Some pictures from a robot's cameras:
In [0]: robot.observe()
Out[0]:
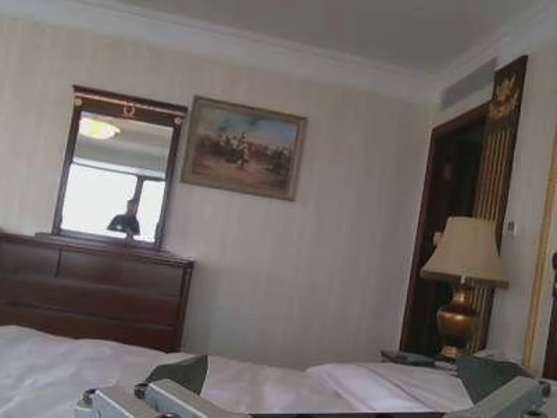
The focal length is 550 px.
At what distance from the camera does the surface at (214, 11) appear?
3.50 metres.
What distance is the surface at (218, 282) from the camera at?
3.63 metres.
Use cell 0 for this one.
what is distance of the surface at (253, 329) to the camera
3.65 metres.
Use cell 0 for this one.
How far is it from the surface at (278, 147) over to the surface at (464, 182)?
1.25 metres.
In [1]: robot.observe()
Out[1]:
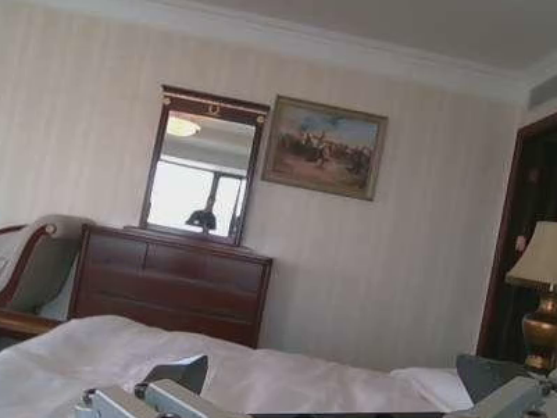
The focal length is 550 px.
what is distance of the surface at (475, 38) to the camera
3.36 metres.
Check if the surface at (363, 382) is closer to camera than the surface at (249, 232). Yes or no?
Yes.
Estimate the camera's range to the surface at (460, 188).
3.72 metres.
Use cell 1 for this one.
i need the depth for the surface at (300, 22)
3.67 metres.
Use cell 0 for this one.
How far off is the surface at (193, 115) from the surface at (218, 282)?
1.11 metres.
